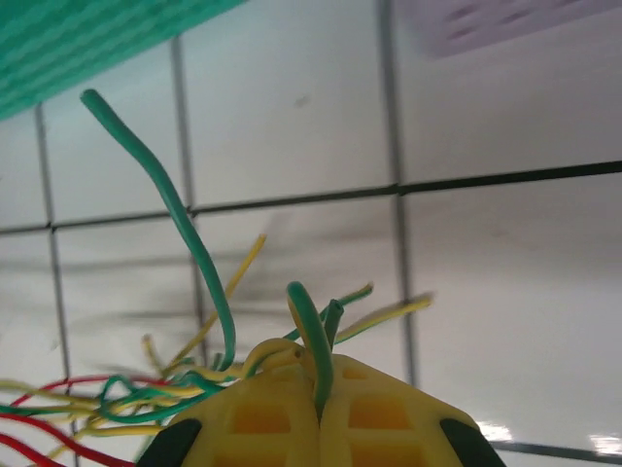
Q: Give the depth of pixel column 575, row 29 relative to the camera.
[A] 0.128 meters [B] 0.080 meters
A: [A] 0.128 meters
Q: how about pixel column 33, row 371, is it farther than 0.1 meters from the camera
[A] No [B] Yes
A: [B] Yes
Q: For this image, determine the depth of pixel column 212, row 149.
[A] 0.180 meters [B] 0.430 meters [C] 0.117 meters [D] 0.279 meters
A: [A] 0.180 meters
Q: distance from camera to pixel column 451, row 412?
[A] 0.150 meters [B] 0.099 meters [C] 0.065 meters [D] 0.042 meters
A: [C] 0.065 meters
